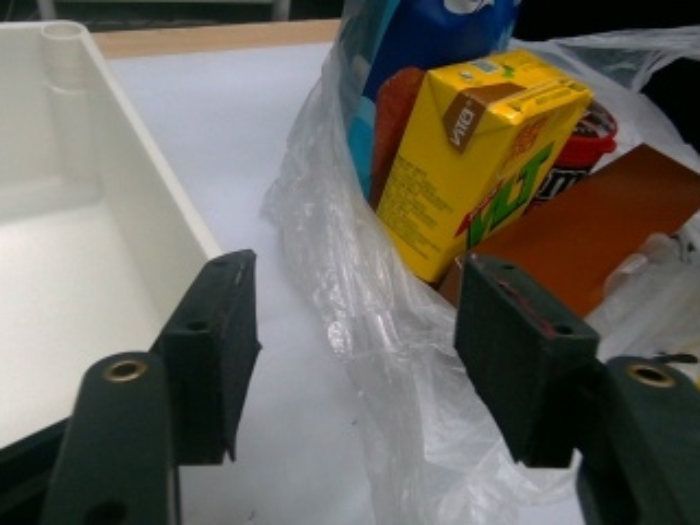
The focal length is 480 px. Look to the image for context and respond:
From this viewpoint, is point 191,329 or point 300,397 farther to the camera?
point 300,397

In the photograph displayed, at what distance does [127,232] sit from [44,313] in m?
0.050

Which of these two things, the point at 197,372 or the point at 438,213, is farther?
the point at 438,213

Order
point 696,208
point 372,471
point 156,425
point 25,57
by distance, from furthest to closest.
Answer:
point 696,208 > point 25,57 > point 372,471 > point 156,425

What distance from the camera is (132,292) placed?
20.7cm

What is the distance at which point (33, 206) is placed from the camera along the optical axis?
22.9 cm

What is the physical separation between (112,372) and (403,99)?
171 mm

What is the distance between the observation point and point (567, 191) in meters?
0.240

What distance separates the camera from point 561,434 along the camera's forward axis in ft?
0.256

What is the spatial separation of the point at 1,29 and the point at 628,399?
0.254m

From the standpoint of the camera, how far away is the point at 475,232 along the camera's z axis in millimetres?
215

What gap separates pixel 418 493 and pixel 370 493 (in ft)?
0.057

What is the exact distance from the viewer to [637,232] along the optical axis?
0.225m

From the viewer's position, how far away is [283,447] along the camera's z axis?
17.9 cm

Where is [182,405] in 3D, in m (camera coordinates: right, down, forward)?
(-0.027, 0.023, 0.074)

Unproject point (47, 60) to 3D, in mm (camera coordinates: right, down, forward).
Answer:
(-137, -92, 203)

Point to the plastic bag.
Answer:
(364, 285)

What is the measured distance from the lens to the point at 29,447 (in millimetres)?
61
